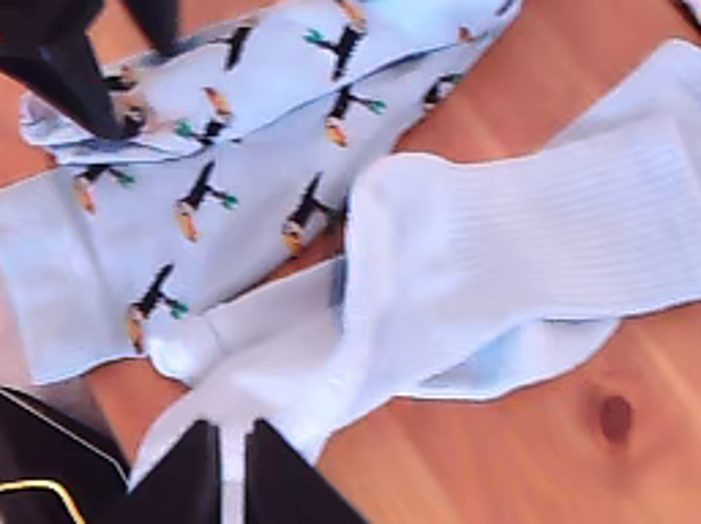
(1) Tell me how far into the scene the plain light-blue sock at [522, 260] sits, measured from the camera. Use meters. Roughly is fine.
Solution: Around 0.43 m.
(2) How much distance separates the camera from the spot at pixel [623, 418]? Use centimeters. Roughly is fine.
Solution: Around 44 cm.
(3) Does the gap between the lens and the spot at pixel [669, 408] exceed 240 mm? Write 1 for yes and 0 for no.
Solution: 1
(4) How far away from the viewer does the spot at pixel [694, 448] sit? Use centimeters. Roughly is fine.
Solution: Around 43 cm.
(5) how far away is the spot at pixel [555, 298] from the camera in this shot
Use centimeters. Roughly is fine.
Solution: Around 43 cm.
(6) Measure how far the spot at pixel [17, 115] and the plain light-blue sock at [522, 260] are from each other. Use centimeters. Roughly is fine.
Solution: Around 20 cm.
